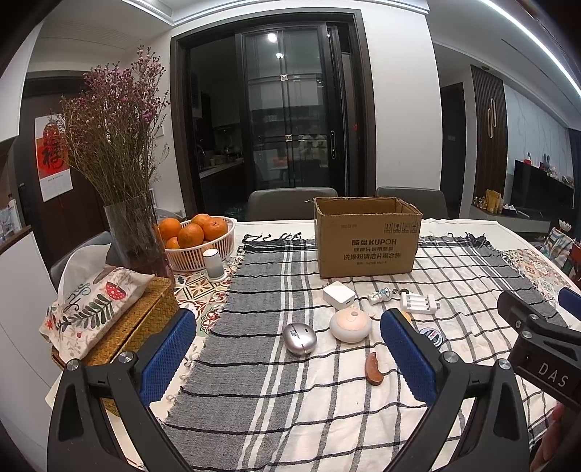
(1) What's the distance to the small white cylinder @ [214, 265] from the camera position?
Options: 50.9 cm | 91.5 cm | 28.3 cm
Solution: 50.9 cm
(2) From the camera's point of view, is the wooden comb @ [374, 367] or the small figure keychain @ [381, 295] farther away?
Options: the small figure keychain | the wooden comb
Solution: the small figure keychain
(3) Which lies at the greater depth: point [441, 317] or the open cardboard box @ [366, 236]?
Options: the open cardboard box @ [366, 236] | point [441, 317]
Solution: the open cardboard box @ [366, 236]
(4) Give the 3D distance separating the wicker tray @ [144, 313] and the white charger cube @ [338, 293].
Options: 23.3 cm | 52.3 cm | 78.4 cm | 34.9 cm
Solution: 34.9 cm
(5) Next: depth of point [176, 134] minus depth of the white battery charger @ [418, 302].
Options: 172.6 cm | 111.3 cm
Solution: 111.3 cm
